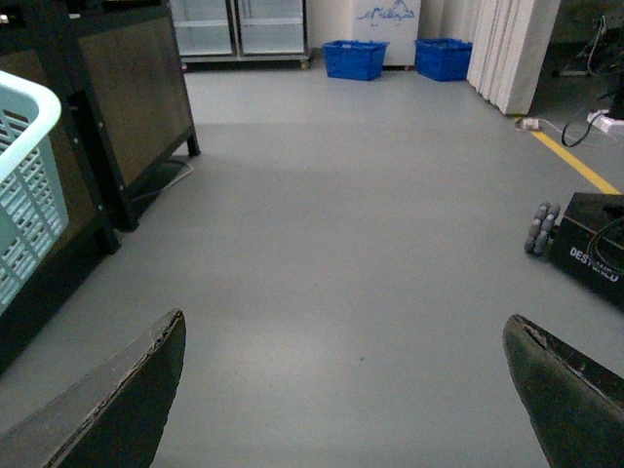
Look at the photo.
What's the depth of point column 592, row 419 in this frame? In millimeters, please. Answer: 72 mm, roughly.
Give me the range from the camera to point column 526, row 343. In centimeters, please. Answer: 8.9 cm from the camera.
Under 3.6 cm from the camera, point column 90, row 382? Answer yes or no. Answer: No
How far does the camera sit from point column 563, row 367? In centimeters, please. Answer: Maybe 7.8 cm.
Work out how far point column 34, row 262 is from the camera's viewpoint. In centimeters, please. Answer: Maybe 42.1 cm.
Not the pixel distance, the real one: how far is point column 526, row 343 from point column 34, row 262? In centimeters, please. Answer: About 48.6 cm, straight-line.
